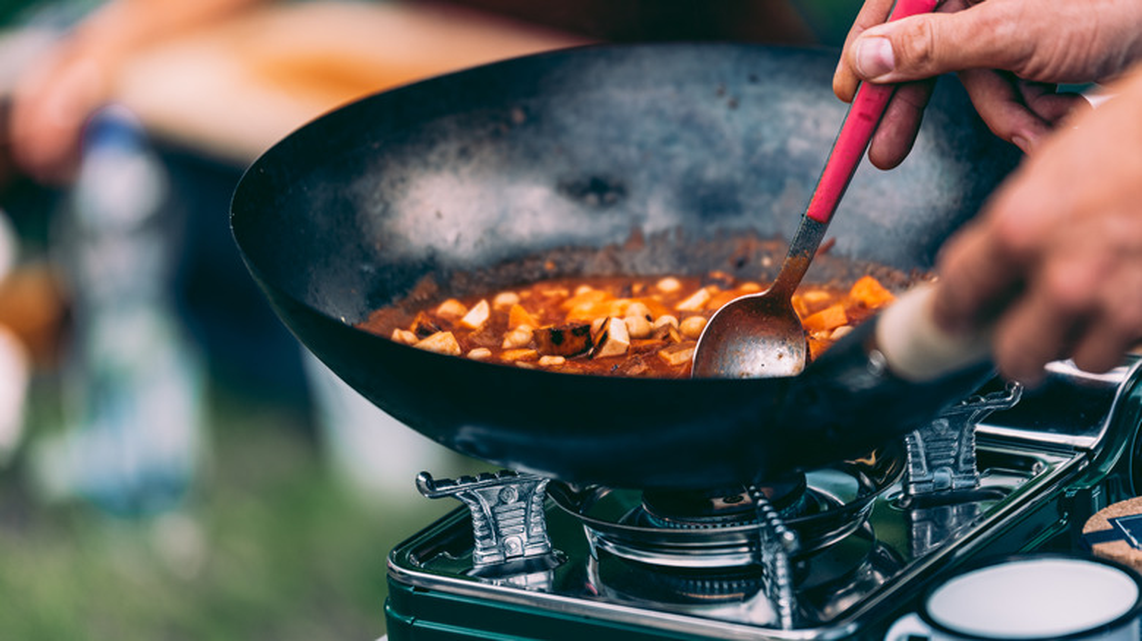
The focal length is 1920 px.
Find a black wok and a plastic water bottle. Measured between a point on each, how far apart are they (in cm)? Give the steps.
Black wok: pixel (601, 214), depth ≈ 83.1 cm
Plastic water bottle: pixel (126, 332), depth ≈ 153.7 cm
Difference across the image ≈ 37.3 cm
Depth difference = 153.7 - 83.1 = 70.6 cm
Straight-line distance = √(difference across the image² + depth difference²) = √(37.3² + 70.6²) = 79.8 cm
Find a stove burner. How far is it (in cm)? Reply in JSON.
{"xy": [726, 518], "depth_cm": 66.0}
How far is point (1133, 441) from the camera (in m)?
0.720
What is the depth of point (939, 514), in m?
0.671
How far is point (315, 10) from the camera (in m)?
1.419
